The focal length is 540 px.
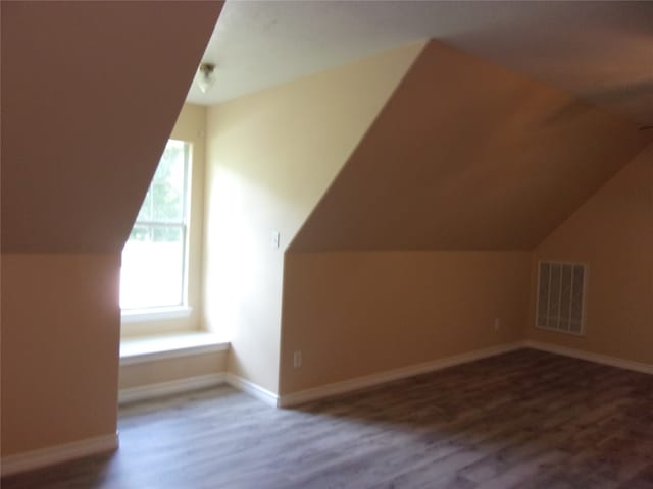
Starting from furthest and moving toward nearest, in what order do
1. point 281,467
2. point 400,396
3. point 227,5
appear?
point 400,396, point 281,467, point 227,5

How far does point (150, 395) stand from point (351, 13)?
9.57 feet

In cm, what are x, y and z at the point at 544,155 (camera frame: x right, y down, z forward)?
(176, -72, 434)

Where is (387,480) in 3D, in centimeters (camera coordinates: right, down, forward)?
(32, 123, 279)

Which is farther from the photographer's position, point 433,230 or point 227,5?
point 433,230

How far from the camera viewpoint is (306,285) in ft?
12.7

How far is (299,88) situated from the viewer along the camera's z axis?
11.8 ft

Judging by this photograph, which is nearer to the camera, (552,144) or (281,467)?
(281,467)

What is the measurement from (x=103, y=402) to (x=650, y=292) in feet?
15.9

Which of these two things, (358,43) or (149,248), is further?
(149,248)

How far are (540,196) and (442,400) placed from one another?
7.15 feet

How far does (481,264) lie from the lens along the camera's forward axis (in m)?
5.42

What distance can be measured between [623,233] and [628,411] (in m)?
1.99

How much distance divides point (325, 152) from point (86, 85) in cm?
160

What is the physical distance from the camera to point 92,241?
2830mm

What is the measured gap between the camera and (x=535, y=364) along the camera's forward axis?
207 inches

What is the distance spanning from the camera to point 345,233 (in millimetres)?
3893

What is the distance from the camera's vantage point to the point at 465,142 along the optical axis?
12.0ft

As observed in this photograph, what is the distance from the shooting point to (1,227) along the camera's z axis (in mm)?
2502

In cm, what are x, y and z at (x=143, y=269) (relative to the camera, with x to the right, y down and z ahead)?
(-149, 20, 436)

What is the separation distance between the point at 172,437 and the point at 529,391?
9.23 ft

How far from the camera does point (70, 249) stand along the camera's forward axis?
2801 mm

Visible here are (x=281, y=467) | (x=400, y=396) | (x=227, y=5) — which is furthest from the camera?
(x=400, y=396)
